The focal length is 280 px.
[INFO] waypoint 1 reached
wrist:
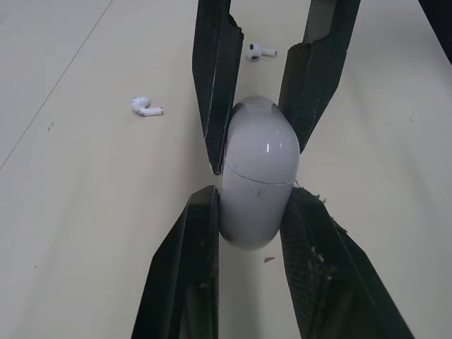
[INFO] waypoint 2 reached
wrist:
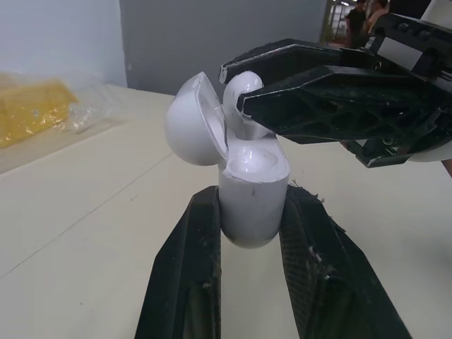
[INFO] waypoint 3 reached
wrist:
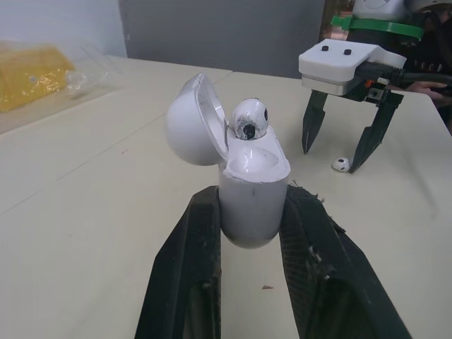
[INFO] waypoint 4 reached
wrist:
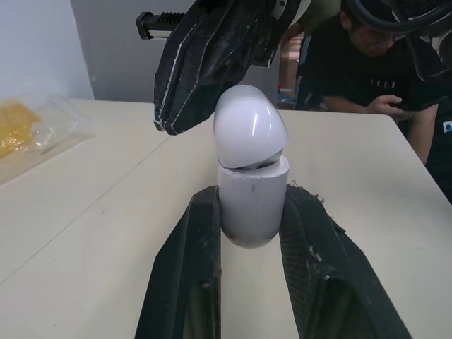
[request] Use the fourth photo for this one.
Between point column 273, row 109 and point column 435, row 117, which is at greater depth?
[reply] point column 435, row 117
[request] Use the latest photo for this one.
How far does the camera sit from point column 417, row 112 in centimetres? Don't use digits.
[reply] ninety centimetres
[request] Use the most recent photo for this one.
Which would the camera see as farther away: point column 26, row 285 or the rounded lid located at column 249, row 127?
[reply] point column 26, row 285
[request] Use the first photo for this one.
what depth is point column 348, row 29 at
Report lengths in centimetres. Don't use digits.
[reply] eight centimetres
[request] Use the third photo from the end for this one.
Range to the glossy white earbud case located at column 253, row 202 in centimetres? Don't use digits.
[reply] seven centimetres
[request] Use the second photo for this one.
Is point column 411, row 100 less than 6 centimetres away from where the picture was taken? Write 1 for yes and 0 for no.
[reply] 0
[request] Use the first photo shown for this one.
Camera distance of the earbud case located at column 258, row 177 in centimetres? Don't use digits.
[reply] seven centimetres
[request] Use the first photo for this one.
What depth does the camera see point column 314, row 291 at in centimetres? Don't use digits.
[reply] six centimetres
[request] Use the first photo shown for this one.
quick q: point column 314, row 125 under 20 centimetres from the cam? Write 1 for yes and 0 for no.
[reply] 1
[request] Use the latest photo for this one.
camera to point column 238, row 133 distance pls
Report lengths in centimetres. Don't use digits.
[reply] seven centimetres
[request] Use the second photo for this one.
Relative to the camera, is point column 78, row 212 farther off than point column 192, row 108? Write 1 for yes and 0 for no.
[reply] 1
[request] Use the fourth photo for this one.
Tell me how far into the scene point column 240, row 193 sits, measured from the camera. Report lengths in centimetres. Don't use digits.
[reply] eight centimetres
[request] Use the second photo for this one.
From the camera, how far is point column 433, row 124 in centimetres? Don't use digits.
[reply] ten centimetres
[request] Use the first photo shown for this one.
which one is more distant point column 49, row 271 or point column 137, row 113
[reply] point column 137, row 113
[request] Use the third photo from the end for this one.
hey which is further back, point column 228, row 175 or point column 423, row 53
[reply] point column 423, row 53
